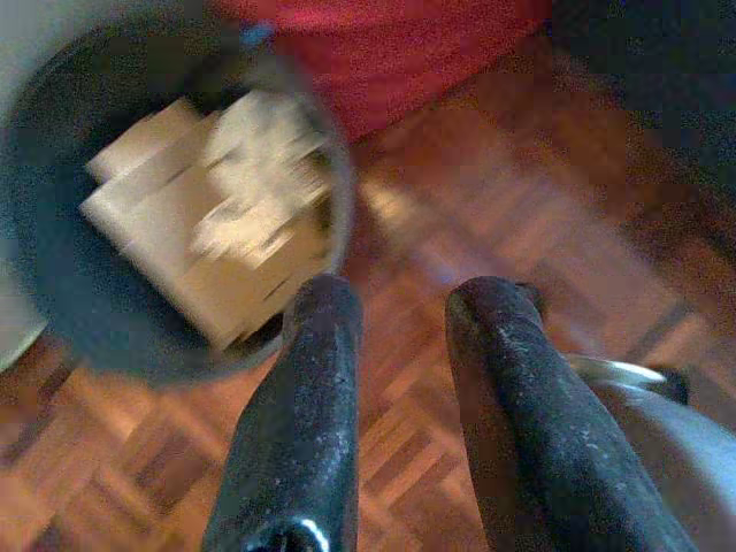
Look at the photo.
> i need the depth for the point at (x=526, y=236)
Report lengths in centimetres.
62.3cm.
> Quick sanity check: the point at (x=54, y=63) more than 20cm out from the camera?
Yes.
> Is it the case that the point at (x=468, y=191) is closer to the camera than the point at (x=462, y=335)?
No.
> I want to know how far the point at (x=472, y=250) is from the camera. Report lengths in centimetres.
62.6cm.
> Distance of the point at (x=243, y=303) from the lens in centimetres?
46.2cm.
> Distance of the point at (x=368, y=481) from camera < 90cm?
Yes.
